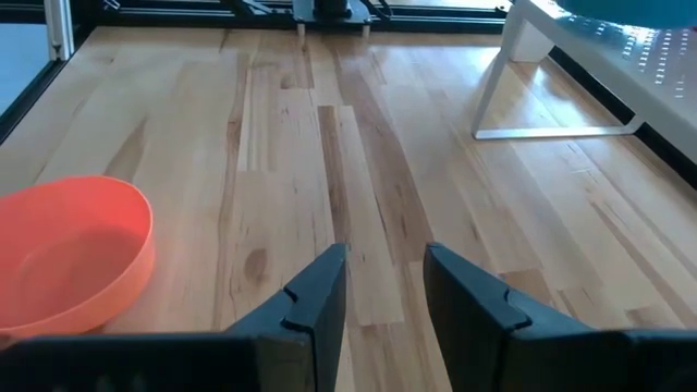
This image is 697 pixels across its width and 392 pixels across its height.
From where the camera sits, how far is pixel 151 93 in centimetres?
42.1

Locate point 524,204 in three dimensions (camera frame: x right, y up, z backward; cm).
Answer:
(17.0, -0.8, -35.3)

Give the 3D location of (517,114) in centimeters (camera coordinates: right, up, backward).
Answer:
(21.4, 10.7, -46.3)

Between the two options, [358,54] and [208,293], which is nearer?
[208,293]

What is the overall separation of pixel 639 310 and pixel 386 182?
0.777ft

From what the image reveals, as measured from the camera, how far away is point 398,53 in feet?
1.806

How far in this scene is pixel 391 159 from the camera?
38.2 cm

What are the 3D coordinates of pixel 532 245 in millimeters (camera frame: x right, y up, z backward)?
(160, -44, -318)

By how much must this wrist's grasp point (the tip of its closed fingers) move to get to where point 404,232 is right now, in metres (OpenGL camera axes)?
(0.034, -0.014, -0.207)

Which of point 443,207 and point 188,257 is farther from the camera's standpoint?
point 443,207

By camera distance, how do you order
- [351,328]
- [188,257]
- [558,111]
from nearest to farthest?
[351,328] → [188,257] → [558,111]

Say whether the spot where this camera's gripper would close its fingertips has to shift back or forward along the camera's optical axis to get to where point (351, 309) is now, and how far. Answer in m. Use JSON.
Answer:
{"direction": "forward", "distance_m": 0.153}

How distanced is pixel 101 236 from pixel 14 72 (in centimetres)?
31.1

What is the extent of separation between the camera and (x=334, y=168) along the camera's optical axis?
364mm

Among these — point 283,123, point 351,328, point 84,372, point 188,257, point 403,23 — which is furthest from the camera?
point 403,23

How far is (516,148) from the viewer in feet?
1.358

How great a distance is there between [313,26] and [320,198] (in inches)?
14.12

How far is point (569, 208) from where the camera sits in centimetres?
35.4

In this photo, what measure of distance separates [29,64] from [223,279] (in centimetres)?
41.3

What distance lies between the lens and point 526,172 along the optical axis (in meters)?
0.386

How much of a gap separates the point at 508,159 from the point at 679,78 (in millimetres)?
182

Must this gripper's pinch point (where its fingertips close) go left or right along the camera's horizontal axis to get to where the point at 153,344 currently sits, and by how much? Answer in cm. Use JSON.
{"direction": "left", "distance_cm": 3.0}

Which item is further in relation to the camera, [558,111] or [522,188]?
[558,111]

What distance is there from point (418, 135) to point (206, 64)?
0.994 feet

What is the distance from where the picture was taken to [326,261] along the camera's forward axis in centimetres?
9.0

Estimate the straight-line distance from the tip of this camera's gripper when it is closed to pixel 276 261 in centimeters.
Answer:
19.3

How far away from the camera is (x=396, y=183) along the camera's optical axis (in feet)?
1.174
